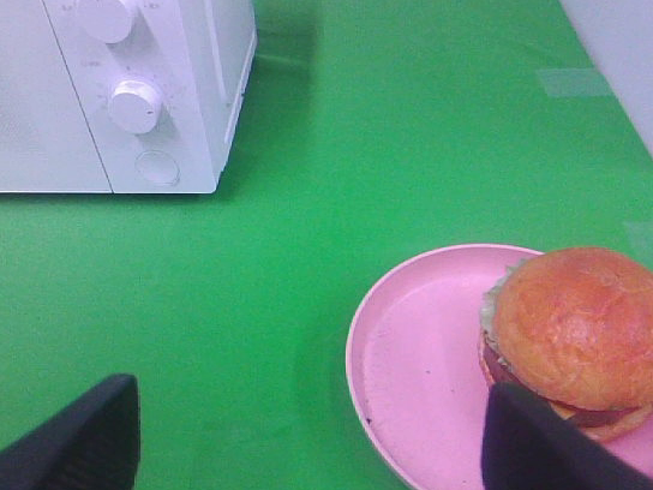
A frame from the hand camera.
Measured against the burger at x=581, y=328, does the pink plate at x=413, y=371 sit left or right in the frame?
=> Left
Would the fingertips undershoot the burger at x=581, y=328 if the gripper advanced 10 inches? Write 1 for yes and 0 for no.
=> 0
